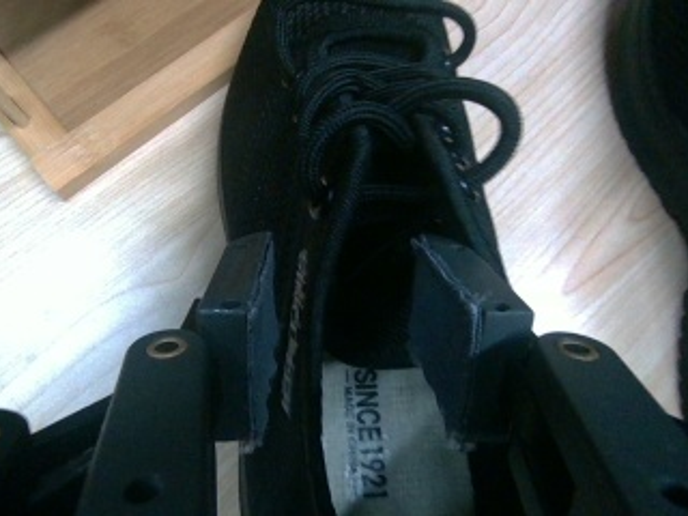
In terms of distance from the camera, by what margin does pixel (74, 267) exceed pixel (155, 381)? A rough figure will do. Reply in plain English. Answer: From the viewpoint, pixel (74, 267) is farther than pixel (155, 381) by approximately 13 cm.
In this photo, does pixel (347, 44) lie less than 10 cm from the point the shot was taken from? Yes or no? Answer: no
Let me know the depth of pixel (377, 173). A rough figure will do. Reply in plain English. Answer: The distance from the camera to pixel (377, 173) comes out to 12 cm.
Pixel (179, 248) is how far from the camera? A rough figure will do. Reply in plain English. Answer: Pixel (179, 248) has a depth from the camera of 20 cm.
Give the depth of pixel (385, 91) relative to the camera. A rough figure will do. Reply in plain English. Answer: Pixel (385, 91) is at a depth of 11 cm.
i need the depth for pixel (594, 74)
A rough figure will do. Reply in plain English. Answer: Pixel (594, 74) lies at roughly 25 cm from the camera.
